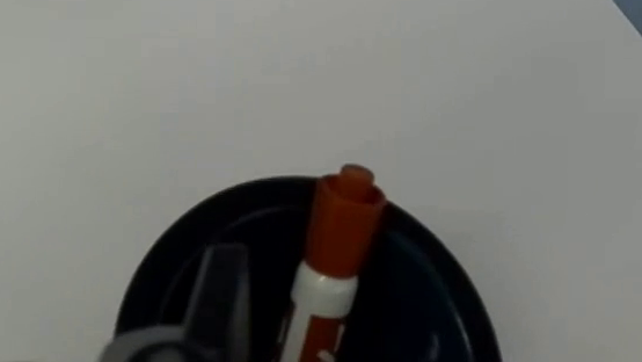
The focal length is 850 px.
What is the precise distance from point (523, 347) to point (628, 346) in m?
0.051

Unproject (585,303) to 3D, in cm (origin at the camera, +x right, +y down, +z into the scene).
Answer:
(11.2, 5.2, 36.0)

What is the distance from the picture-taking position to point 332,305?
23.2cm

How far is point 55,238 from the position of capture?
0.293 meters

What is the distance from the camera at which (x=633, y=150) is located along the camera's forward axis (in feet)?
1.319

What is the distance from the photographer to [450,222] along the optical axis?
13.82 inches

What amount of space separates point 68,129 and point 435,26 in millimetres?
173

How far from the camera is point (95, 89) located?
1.050 feet

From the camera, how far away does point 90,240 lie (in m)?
0.297

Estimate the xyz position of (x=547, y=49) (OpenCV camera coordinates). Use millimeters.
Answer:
(108, -63, 409)

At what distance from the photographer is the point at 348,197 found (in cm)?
22.0

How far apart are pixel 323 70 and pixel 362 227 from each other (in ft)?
0.490

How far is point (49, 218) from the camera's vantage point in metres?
0.294

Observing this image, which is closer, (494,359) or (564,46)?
(494,359)

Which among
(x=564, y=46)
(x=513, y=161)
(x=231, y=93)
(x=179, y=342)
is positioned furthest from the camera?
(x=564, y=46)

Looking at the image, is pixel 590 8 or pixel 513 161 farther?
pixel 590 8

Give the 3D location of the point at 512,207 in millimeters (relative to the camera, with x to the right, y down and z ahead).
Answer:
(82, 11, 366)

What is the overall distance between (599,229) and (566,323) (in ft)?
0.163

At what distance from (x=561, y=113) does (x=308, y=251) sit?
208mm

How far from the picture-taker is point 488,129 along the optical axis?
37.7 cm

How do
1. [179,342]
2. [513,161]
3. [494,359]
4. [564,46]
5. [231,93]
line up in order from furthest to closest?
[564,46] > [513,161] > [231,93] > [494,359] > [179,342]

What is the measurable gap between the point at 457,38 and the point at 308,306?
19.9cm
